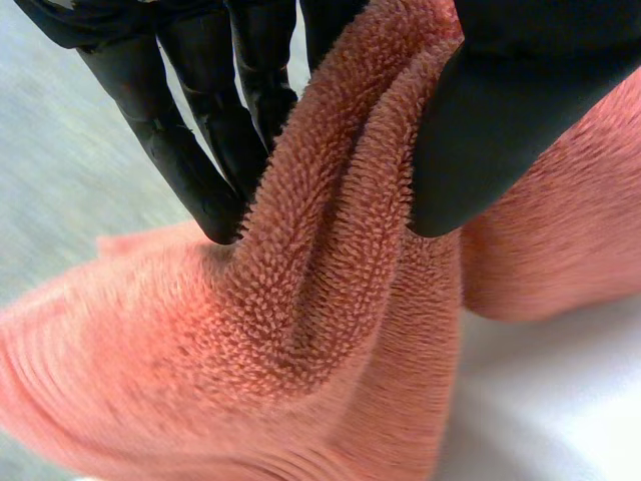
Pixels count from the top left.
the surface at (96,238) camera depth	57 centimeters
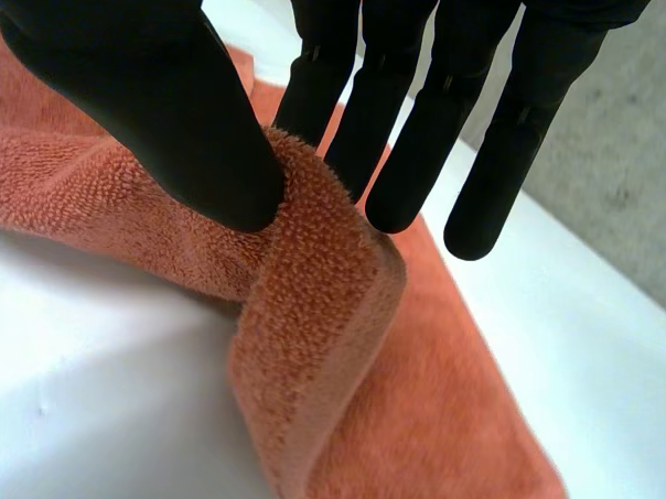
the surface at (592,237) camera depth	57 centimeters
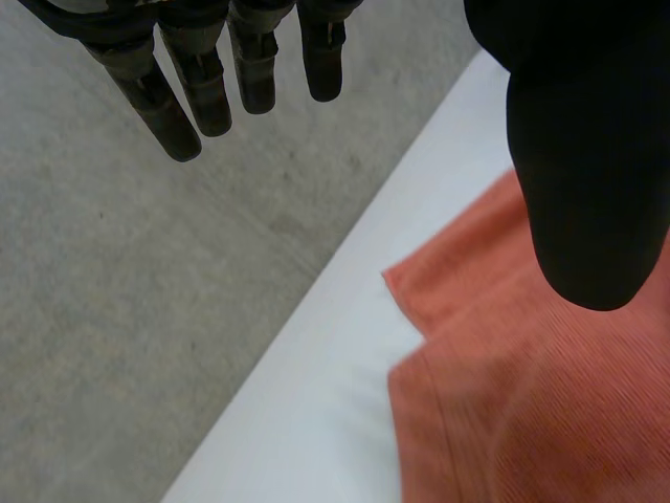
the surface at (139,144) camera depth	60 centimeters
